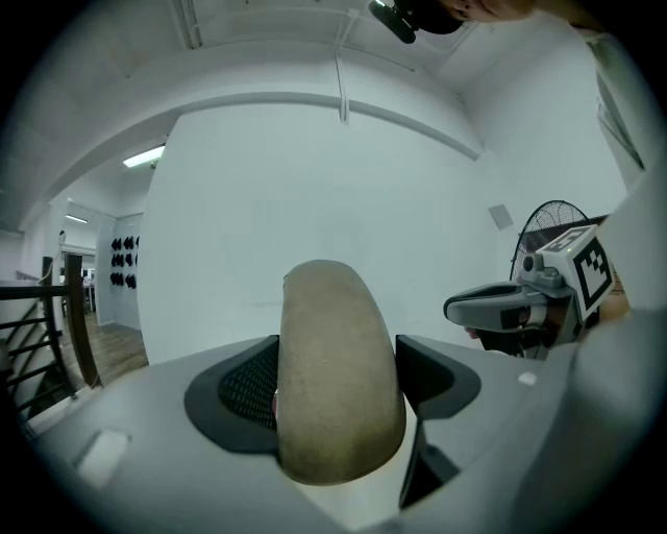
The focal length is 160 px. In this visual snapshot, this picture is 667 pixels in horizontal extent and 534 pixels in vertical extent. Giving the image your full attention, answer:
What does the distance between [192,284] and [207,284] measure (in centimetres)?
7.5

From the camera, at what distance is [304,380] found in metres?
0.075

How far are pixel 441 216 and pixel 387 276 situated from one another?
1.665 ft

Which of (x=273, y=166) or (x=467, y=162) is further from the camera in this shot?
(x=467, y=162)

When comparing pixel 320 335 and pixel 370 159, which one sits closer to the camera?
pixel 320 335

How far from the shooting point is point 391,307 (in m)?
0.673

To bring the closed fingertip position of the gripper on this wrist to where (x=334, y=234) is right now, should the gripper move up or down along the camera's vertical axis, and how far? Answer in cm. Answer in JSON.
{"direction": "up", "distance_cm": 17.9}

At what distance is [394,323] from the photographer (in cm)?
67.1

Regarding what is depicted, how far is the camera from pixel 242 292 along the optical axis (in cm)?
54.4

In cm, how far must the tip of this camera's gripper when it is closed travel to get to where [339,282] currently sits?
4.1

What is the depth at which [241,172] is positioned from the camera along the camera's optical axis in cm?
55.9

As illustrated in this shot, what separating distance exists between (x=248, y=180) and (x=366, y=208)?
523 millimetres

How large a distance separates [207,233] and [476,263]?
1.482m

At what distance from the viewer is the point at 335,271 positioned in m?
0.123

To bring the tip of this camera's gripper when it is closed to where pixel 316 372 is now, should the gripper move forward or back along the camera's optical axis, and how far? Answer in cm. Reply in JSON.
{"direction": "back", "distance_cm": 3.4}

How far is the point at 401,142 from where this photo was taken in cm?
75.6

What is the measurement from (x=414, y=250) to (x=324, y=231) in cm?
44.2

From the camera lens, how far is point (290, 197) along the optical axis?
60.2cm

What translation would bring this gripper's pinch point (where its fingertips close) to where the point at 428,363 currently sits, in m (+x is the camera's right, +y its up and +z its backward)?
(0.042, 0.000, 0.040)

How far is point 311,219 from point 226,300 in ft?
1.520

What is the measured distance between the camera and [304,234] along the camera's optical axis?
60.9 cm

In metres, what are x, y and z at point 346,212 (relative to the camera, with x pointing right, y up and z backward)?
(0.044, 0.225, -0.651)

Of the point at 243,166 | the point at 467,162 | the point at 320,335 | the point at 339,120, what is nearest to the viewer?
the point at 320,335

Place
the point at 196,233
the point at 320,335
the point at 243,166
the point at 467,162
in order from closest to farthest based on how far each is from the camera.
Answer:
1. the point at 320,335
2. the point at 196,233
3. the point at 243,166
4. the point at 467,162

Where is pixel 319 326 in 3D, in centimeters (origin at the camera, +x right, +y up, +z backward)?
(-1.1, -3.9, -9.5)

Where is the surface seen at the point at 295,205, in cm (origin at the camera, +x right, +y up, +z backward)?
(-16.5, 23.9, -60.5)

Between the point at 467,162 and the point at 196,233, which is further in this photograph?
the point at 467,162
